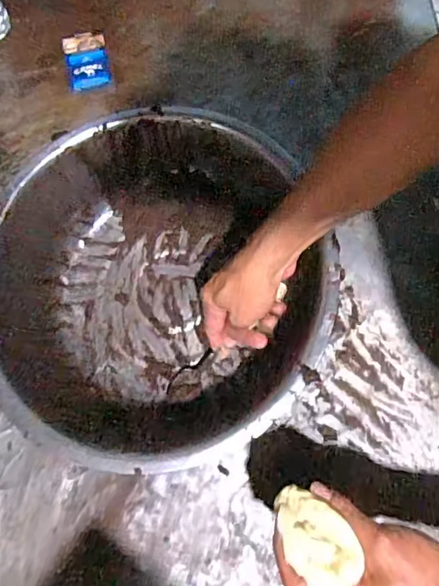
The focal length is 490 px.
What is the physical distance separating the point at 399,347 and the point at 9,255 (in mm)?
463

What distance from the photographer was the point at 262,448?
578 millimetres

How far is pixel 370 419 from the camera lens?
57.8 centimetres

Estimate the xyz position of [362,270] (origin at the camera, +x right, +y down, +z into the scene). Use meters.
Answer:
(0.175, -0.032, 0.592)

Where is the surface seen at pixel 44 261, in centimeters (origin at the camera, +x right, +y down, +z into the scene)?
(-20.3, -4.5, 60.6)

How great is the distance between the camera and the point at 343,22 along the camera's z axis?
68.9cm

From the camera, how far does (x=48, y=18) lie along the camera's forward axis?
0.68 metres

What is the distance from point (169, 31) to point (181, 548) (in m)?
0.65

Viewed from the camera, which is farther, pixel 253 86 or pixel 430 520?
pixel 253 86

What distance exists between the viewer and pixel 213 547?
56.0 cm

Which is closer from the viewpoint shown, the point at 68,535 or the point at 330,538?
the point at 330,538

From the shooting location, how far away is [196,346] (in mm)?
597

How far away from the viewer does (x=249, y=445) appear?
22.83 inches

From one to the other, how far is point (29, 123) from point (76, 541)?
1.597 feet

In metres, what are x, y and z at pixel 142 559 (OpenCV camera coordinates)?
(-0.070, 0.246, 0.559)

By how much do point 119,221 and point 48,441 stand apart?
26.3cm

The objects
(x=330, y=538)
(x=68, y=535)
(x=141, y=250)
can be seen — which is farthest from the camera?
(x=141, y=250)

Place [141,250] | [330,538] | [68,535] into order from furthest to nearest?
[141,250], [68,535], [330,538]

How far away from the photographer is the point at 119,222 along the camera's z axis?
0.62 m

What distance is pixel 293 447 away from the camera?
22.83 inches

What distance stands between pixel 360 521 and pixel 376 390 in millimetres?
188

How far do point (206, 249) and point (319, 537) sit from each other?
0.32 metres
